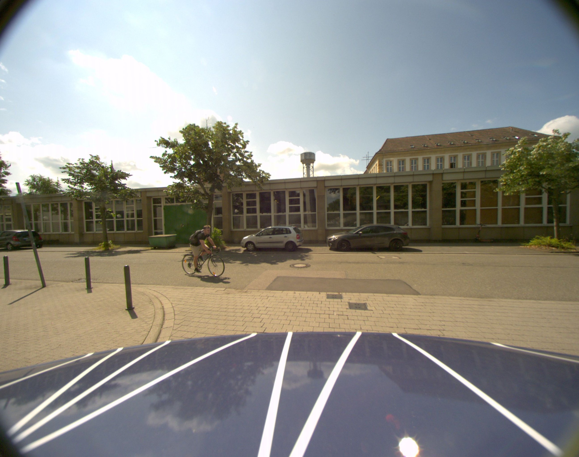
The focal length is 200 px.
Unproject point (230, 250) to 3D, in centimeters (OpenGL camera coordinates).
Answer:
(-398, -130, -1353)

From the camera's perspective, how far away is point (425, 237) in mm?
13969

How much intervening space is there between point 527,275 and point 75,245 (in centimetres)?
3064

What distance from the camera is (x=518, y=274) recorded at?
687 cm

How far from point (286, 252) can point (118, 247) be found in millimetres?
13453

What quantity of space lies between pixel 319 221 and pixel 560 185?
11.3m

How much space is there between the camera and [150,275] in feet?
24.2

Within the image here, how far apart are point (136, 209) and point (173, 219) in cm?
404

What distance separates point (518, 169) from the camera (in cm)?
959

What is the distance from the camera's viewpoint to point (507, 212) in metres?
13.1

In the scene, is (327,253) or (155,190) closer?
(327,253)

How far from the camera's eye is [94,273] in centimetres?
794

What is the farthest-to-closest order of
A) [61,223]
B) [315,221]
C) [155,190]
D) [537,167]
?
1. [61,223]
2. [155,190]
3. [315,221]
4. [537,167]

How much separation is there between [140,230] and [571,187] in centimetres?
2817

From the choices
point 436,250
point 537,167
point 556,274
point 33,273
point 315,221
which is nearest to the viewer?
point 33,273

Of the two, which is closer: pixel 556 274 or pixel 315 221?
pixel 556 274

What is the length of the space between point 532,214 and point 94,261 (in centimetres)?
2588

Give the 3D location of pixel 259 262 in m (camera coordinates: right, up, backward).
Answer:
(-1.49, -1.48, -9.63)

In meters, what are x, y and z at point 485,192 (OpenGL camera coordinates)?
(12.82, 2.49, -13.40)

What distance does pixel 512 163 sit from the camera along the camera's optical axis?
31.8ft

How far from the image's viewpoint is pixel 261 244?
11957mm

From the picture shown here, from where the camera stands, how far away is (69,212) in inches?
786

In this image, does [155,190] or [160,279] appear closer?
[160,279]
